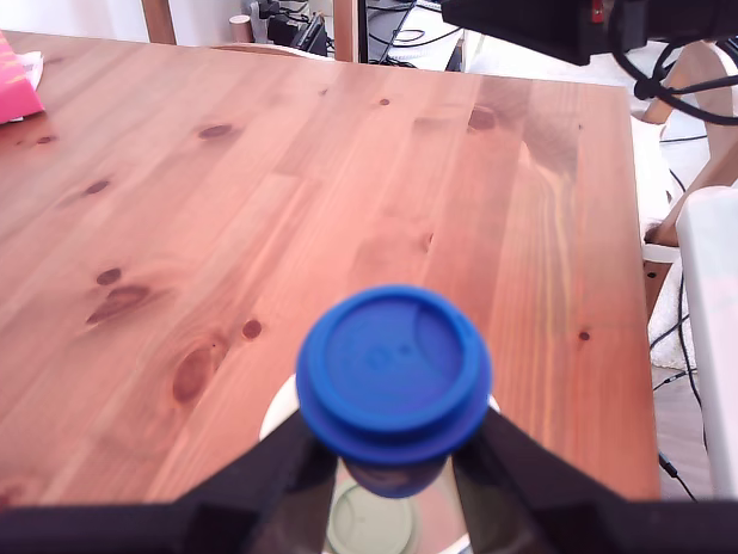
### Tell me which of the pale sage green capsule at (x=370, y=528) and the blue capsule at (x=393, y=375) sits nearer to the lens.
blue capsule

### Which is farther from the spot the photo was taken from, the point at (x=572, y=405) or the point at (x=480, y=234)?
point at (x=480, y=234)

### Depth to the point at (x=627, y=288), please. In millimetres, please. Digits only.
327

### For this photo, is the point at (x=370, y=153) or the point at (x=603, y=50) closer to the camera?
point at (x=603, y=50)

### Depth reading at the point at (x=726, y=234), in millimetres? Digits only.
343

